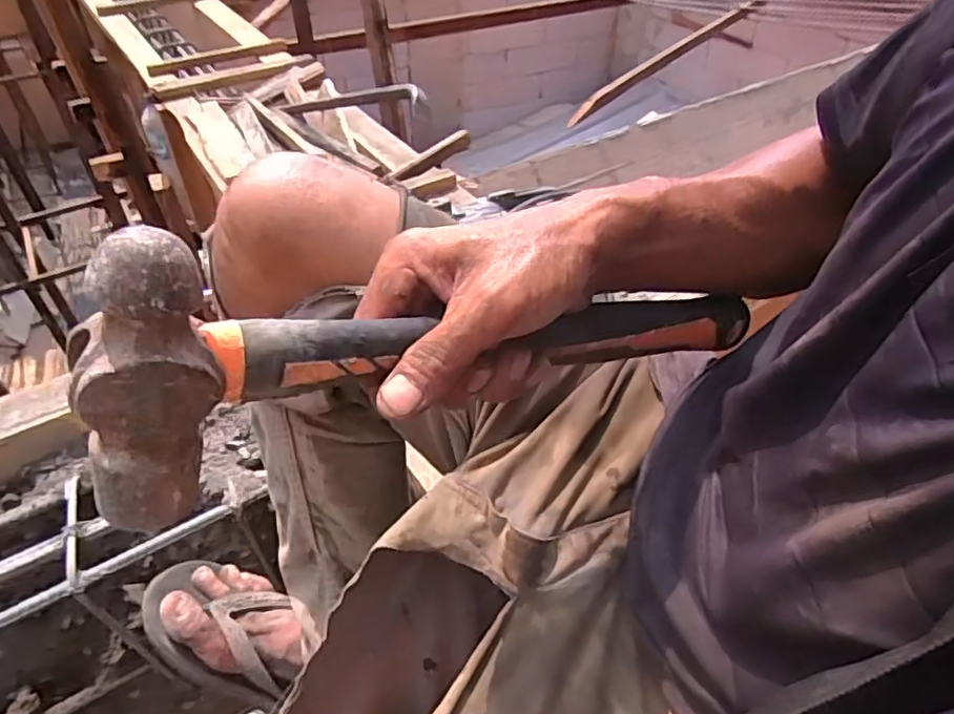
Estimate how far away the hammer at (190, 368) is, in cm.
30.0
